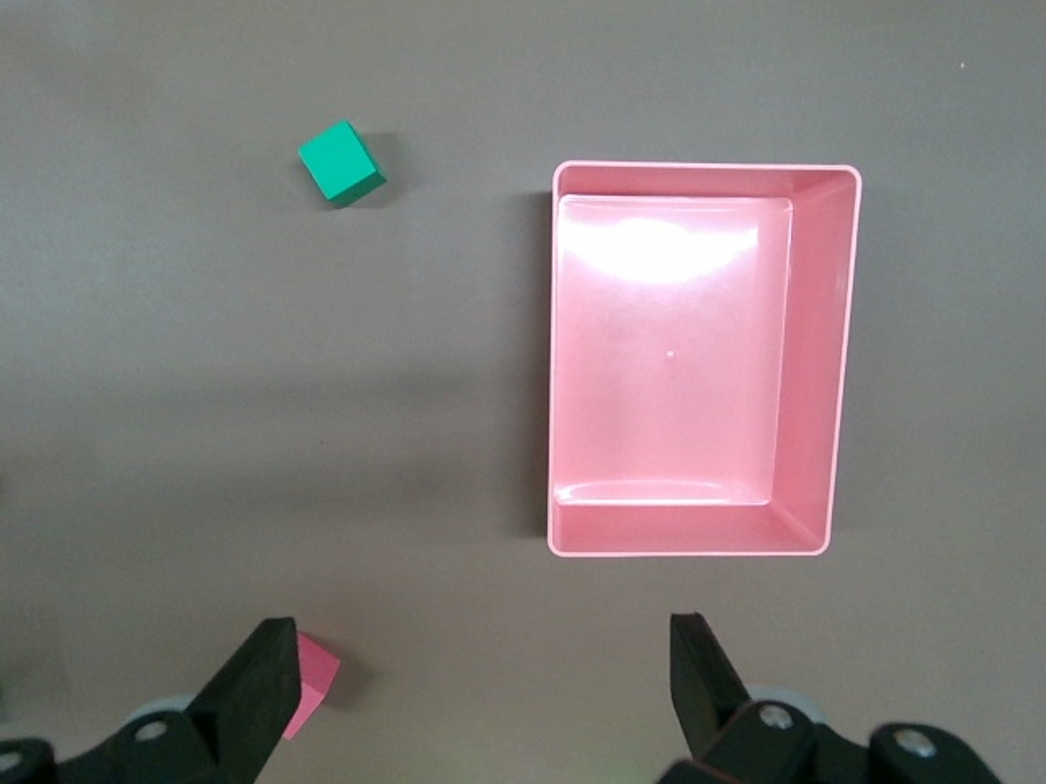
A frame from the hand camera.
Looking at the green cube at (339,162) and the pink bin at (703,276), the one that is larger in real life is the pink bin.
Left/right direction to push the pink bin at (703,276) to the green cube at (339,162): left.
